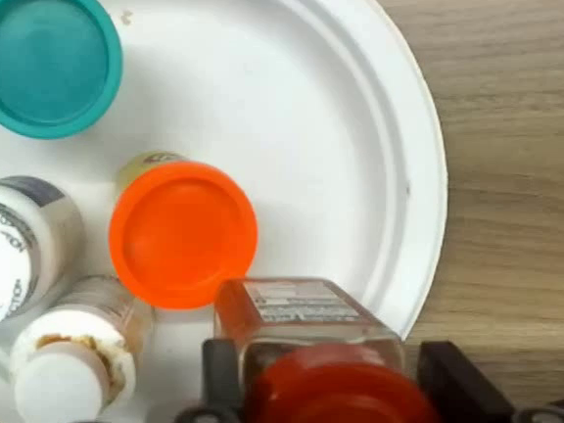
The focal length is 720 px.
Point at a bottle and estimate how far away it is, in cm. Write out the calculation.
Position in the image: (77, 349)
Endpoints: (44, 314), (119, 400)
Span in pixels = √((119 − 44)² + (400 − 314)²) = 114 px
Actual span ≈ 3.6 cm
Depth = focal length × actual span / span in pixels = 720 × 3.6 / 114 = 22.7 cm
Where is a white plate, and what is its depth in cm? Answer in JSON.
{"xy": [273, 87], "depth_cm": 28.3}
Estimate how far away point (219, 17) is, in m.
0.28
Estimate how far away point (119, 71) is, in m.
0.23
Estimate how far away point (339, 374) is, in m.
0.14
